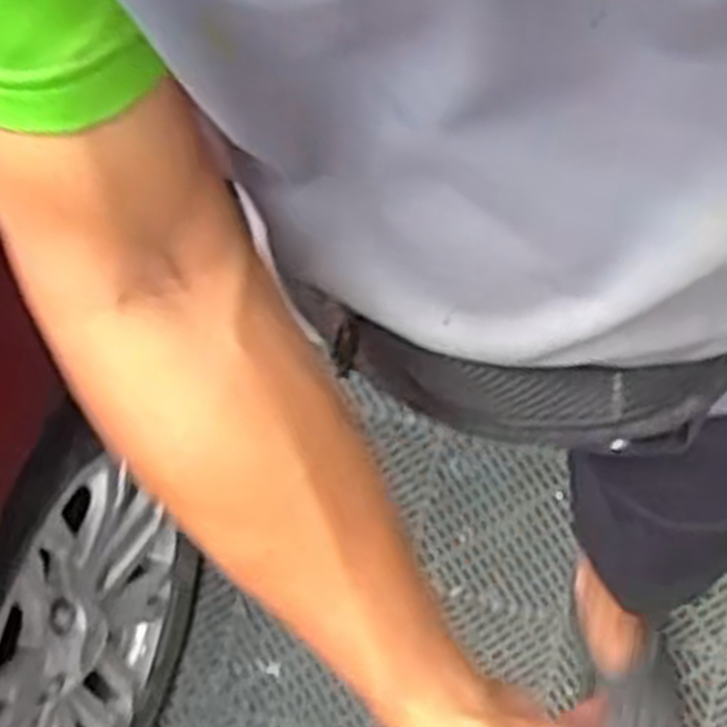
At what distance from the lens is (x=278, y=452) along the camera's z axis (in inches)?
16.26

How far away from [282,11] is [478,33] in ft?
0.165

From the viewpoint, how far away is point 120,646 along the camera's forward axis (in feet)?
4.235

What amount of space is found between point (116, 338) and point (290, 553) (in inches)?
3.87

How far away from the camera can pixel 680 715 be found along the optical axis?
1.312 meters

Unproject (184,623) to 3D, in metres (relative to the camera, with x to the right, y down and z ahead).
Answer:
(-0.210, 0.310, 1.404)

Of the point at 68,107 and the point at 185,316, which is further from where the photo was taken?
the point at 185,316

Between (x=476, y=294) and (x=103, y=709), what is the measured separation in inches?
37.11

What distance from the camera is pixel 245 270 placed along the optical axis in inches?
16.24

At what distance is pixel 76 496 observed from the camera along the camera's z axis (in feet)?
3.547

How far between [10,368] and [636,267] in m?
0.554

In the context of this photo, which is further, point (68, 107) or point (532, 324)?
point (532, 324)

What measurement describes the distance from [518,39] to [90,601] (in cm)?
97.4

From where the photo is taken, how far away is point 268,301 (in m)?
0.418

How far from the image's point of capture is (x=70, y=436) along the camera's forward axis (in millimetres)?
1005

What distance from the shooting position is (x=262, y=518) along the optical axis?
415 mm

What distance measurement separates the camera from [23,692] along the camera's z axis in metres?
1.065

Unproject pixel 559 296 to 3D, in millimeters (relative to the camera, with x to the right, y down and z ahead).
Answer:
(74, -25, 424)

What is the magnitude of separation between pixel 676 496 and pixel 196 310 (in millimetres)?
429

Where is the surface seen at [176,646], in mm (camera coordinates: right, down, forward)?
(-218, 336, 1397)
